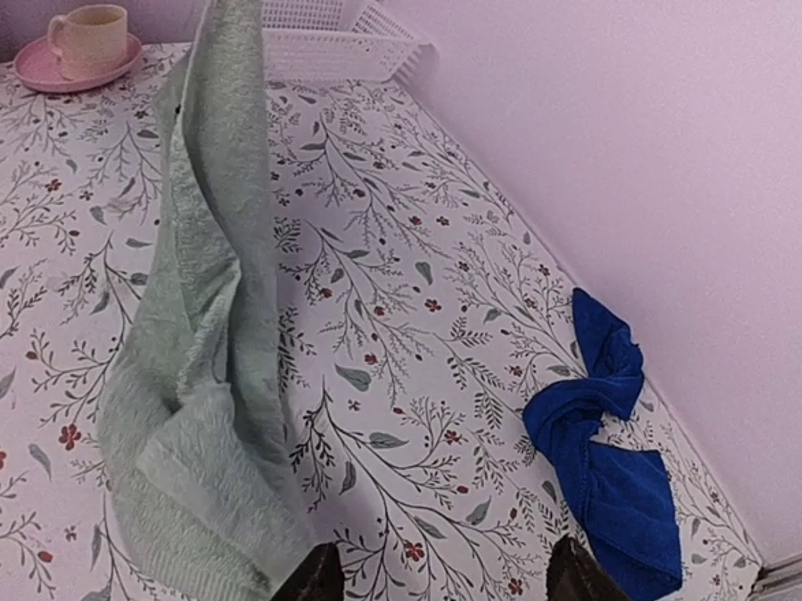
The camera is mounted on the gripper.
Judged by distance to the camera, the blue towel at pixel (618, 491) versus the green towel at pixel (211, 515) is farther.
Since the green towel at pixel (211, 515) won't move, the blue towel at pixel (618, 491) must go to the left in the image to meet it.
